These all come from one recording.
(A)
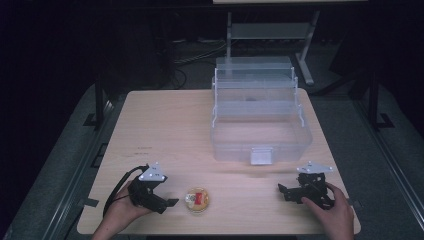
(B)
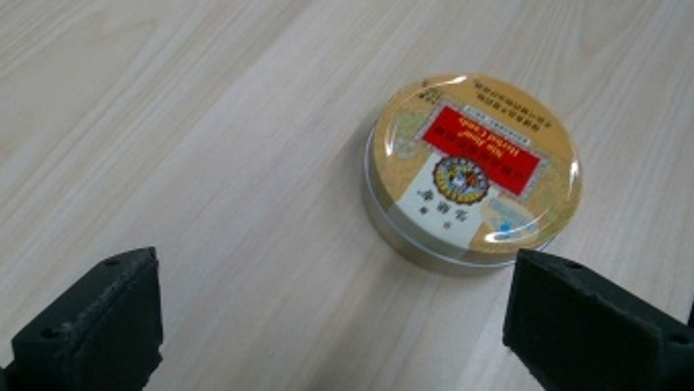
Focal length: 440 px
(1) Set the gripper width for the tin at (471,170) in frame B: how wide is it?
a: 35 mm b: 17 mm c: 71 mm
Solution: c
